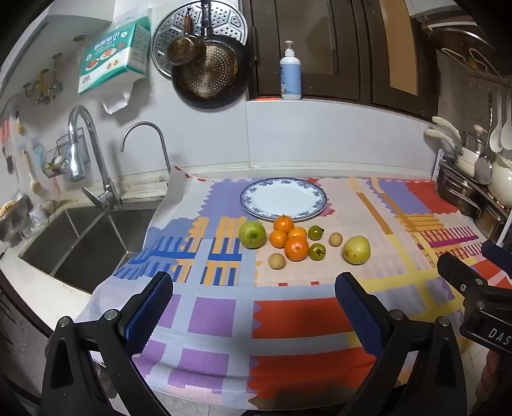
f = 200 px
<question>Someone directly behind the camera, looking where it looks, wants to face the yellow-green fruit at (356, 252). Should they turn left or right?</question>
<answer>Right</answer>
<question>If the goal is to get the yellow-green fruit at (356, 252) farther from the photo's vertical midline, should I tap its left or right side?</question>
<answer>Left</answer>
